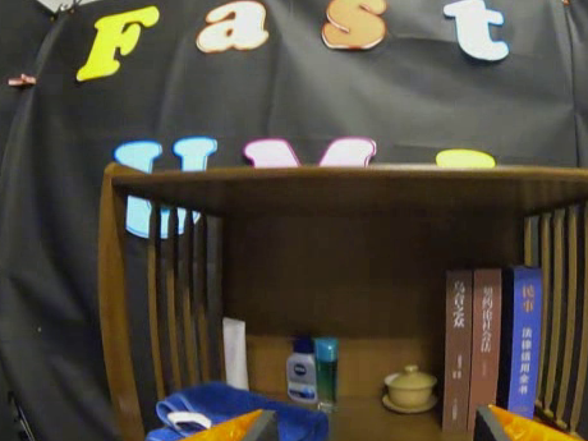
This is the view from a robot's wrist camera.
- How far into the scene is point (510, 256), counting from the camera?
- 658 mm
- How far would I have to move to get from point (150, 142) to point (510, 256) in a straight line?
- 1032 mm
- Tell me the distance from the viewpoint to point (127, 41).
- 1273 mm
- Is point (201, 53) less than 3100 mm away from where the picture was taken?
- yes
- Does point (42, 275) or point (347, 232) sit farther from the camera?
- point (42, 275)
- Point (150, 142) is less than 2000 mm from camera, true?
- yes
